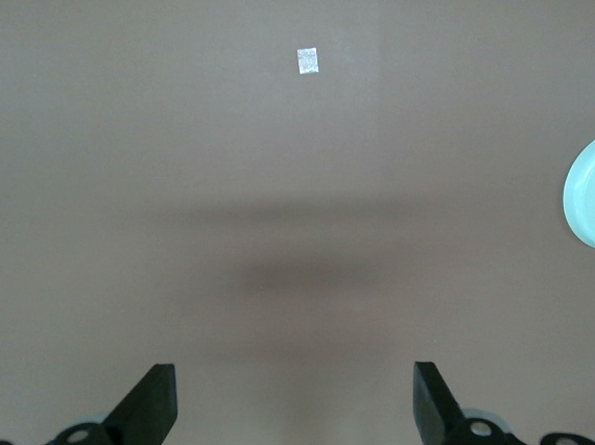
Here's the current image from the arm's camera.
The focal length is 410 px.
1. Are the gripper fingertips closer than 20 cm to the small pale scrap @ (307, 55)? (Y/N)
N
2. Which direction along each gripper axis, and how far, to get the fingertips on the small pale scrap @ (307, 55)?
left 0.7 cm; up 23.7 cm; forward 36.5 cm
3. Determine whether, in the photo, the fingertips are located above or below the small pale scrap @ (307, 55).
below
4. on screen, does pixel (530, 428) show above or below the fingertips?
below
